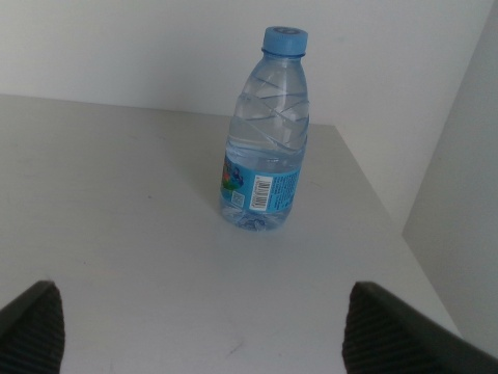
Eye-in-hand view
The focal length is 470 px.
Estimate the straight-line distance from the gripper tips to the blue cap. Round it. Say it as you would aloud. Eleven inches
